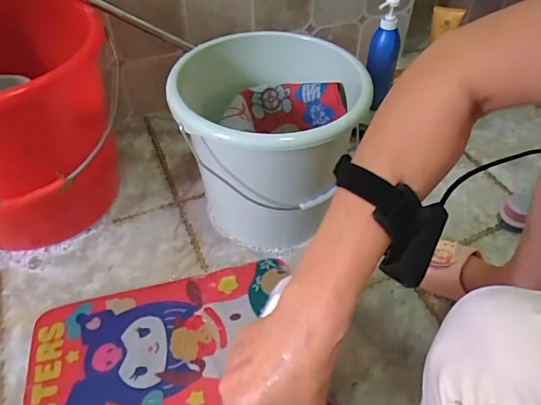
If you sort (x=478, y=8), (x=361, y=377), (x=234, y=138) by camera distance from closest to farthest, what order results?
(x=234, y=138) < (x=361, y=377) < (x=478, y=8)

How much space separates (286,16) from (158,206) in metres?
0.54

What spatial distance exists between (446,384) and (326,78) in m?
0.59

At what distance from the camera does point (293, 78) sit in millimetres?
789

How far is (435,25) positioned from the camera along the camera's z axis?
3.418 ft

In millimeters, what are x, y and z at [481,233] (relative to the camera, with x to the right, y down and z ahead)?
(391, 54, 805)

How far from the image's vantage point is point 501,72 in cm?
28.5

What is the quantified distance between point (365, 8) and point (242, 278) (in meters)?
0.74

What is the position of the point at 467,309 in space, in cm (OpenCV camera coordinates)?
(13.7, 7.3, 30.9)

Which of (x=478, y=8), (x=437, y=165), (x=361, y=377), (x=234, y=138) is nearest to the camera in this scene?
(x=437, y=165)

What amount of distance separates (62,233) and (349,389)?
1.736 feet

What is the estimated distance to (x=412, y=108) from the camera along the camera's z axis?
32.9 centimetres

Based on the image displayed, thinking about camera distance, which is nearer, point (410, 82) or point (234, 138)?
point (410, 82)

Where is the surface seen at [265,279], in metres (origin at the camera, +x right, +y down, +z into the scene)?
(-0.004, 0.124, 0.758)

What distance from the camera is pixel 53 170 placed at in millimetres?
661

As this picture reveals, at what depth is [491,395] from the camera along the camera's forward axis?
265 mm

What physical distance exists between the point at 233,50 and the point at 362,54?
578 mm

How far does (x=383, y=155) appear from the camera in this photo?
0.33 m

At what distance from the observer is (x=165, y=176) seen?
0.91 metres

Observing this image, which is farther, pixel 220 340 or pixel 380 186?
pixel 220 340

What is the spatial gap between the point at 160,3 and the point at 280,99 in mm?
349

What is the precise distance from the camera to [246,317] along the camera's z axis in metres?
0.70

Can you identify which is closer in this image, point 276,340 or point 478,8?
point 276,340
